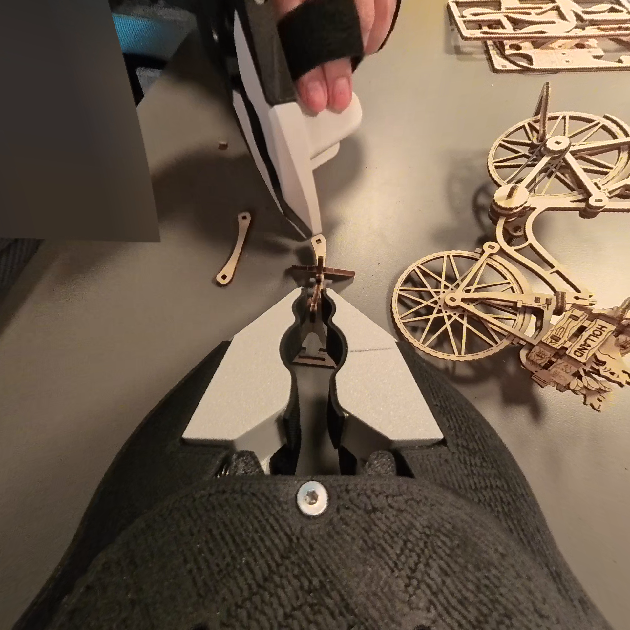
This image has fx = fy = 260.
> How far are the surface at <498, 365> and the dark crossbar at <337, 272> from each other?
4.1 inches
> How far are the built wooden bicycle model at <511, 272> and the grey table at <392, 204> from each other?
3.5 inches
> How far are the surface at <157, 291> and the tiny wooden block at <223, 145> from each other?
5.2 inches
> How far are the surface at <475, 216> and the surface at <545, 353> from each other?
4.3 inches
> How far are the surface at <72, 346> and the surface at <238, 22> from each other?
7.5 inches
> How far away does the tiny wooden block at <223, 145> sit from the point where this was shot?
8.4 inches
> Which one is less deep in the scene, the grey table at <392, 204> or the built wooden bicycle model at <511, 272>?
The built wooden bicycle model
